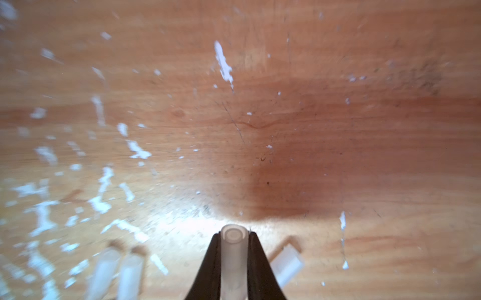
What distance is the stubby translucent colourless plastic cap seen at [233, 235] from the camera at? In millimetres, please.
around 93 mm
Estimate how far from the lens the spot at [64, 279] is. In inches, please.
around 5.8 in
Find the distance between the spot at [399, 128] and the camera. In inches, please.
around 4.6 in
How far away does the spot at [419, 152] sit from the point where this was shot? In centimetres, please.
around 11.7 cm
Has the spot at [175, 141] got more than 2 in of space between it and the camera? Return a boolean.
true
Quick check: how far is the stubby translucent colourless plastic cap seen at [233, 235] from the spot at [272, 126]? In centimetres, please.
around 7.3 cm
